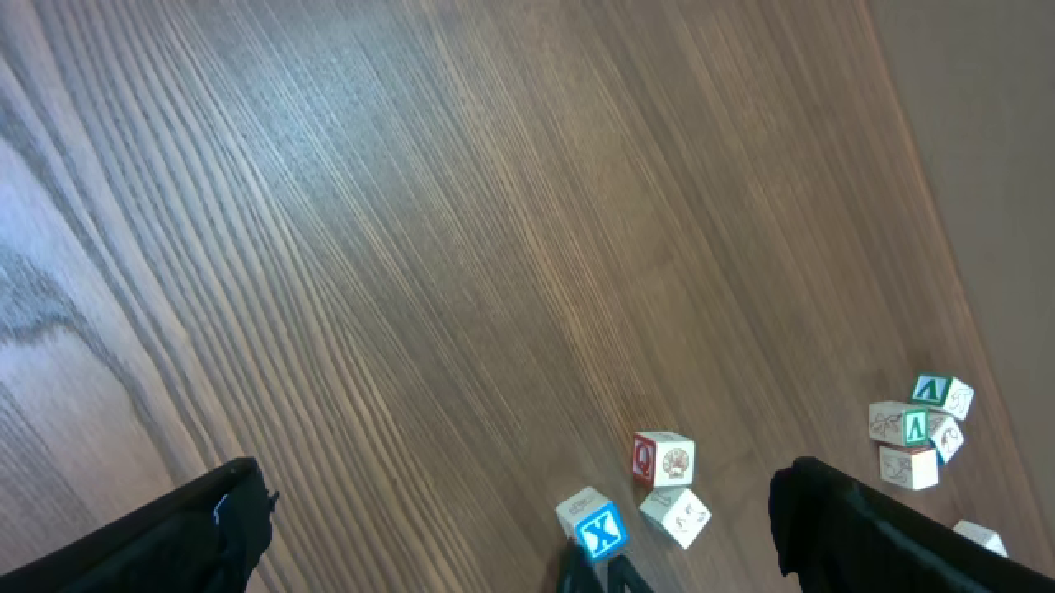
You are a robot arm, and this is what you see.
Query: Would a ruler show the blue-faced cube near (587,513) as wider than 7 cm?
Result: no
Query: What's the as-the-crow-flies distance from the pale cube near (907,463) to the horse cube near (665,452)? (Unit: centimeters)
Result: roughly 24.4 cm
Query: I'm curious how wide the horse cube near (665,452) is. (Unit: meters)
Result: roughly 0.039 m
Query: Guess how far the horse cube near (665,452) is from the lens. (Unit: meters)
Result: roughly 0.350 m
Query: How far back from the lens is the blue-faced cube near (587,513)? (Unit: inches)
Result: roughly 13.2 in
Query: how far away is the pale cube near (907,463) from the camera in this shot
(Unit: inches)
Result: roughly 17.3 in
